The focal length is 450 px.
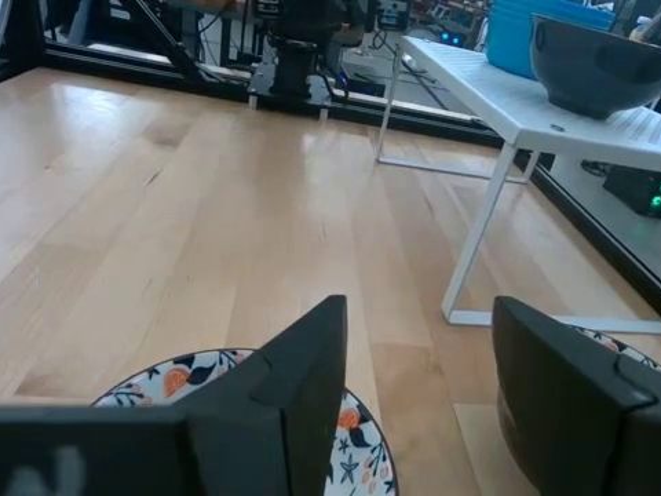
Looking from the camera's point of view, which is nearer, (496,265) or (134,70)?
(496,265)

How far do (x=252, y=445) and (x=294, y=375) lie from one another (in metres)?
0.02

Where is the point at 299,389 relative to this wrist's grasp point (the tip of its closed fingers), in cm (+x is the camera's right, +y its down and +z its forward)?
(-2.6, 0.2, -4.2)

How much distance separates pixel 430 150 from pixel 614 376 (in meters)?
0.67

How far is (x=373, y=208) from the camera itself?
47.9cm

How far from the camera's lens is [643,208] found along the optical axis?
8.120ft

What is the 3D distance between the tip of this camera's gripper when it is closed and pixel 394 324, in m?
0.21

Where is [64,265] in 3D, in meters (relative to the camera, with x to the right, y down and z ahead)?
(-0.175, 0.011, 0.311)

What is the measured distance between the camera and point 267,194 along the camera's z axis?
46.2cm

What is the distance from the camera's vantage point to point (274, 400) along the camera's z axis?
61 millimetres

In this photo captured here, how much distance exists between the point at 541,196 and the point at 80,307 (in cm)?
58.2

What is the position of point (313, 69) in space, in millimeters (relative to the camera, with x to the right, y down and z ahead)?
(-25, -276, 695)

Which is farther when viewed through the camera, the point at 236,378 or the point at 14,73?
the point at 14,73

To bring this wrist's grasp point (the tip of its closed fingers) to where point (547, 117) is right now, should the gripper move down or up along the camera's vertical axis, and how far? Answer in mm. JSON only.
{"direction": "up", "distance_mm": 110}

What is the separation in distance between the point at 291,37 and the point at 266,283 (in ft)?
1.50

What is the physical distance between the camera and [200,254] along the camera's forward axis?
1.149 ft

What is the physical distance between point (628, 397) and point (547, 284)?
1.294ft

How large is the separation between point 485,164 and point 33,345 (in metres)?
0.62

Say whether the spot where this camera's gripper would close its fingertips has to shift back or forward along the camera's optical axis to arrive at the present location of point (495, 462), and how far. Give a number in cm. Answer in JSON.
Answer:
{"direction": "forward", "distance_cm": 12.4}

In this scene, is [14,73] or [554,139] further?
[14,73]

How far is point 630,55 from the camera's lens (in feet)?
0.94

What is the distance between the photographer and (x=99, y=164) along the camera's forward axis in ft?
1.49

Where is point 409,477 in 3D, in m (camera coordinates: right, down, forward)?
(0.039, 0.113, 0.216)

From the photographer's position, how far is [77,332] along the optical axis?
0.26 meters

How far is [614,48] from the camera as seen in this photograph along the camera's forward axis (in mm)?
290

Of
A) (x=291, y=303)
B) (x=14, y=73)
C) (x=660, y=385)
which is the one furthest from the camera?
(x=14, y=73)

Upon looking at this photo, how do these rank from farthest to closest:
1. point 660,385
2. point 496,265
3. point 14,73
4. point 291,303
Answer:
point 14,73 > point 496,265 > point 291,303 > point 660,385
